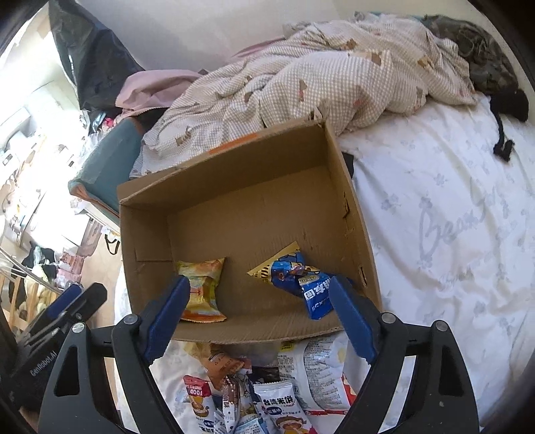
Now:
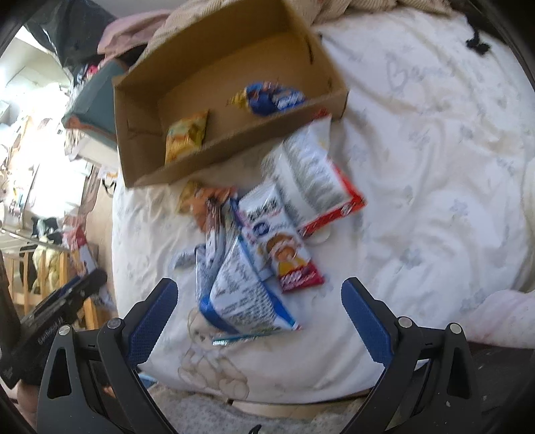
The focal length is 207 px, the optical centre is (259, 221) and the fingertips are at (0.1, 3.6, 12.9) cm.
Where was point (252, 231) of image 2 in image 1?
[266, 408]
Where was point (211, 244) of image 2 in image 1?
[230, 414]
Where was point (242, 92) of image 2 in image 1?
[267, 269]
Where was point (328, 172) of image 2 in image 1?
[340, 392]
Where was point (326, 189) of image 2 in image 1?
[335, 402]
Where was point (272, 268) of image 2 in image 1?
[279, 430]
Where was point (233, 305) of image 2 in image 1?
out of view
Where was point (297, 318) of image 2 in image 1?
out of view
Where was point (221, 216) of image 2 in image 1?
[238, 389]
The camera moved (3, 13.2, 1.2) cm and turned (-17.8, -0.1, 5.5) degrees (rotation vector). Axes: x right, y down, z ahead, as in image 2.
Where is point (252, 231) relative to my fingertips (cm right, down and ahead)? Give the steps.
Match in image 1: (266, 408)
Lens distortion: too large to triangulate
Depth: about 19.0 cm
Right of the camera = (x - centre x) * depth / focal length = (252 - 259) * 19.0 / 207 = -0.6 cm
Down from the camera = (y - centre y) * depth / focal length = (231 - 221) * 19.0 / 207 = 0.9 cm
From the fingertips = (right, down, depth) - fingertips = (-0.6, 0.9, 19.0) - (0.1, 3.6, 12.9) = (-0.7, -2.7, 6.1) cm
Between the fingers? no
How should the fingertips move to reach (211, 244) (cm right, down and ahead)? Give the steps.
Match in image 1: (230, 414)
Lens distortion: too large to triangulate
Depth: about 19.0 cm
Right of the camera = (x - centre x) * depth / focal length = (211 - 259) * 19.0 / 207 = -4.4 cm
Down from the camera = (y - centre y) * depth / focal length = (244 - 221) * 19.0 / 207 = 2.1 cm
From the fingertips = (right, down, depth) - fingertips = (-4.4, 2.1, 19.0) - (0.1, 3.6, 12.9) = (-4.5, -1.5, 6.1) cm
Between the fingers? no
